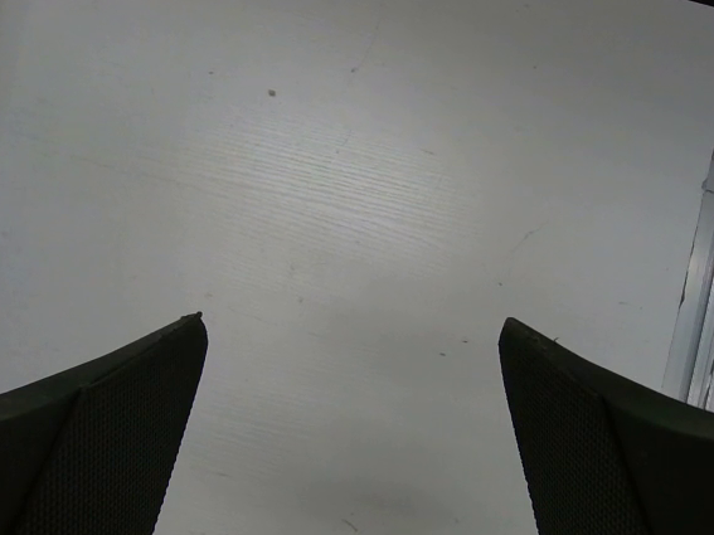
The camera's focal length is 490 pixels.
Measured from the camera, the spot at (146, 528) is 0.113 m away.
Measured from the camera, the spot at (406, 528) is 0.405 m away.
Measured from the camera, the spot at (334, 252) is 0.419 m away.
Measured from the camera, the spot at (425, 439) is 0.409 m away.
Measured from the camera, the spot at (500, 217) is 0.419 m away.
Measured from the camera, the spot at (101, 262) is 0.421 m away.
